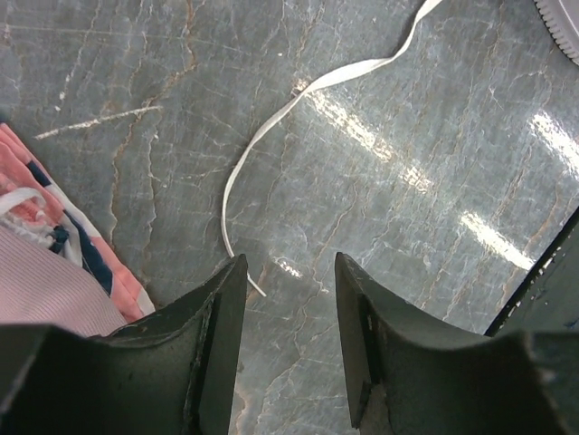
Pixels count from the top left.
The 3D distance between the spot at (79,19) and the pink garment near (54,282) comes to 137 mm.
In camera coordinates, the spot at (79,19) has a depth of 184 mm.
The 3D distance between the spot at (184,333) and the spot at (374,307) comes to 48 mm.
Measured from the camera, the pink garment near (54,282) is 177 mm away.
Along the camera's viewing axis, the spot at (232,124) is 211 mm out.
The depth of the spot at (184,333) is 72 mm.
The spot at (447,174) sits 248 mm from the camera.
